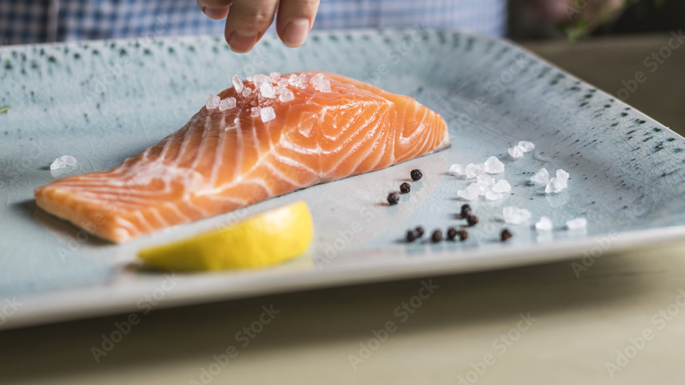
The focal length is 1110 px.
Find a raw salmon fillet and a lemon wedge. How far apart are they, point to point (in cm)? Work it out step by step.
Raw salmon fillet: at (248, 152), depth ≈ 45.5 cm
Lemon wedge: at (239, 242), depth ≈ 37.5 cm
Gap across the image ≈ 2.7 cm
Depth gap = 45.5 - 37.5 = 8.0 cm
Distance = sqrt(gap across the image^2 + depth gap^2) = sqrt(2.7^2 + 8.0^2) = 8.4 cm
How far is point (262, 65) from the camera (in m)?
0.574
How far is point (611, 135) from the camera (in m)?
0.467
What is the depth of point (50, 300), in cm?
35.0
